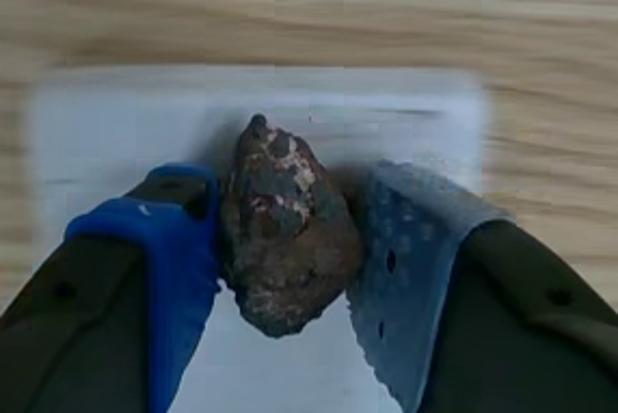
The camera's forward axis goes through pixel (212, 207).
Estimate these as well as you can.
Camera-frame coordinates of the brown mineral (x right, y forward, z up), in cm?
[1.1, 12.4, -0.4]
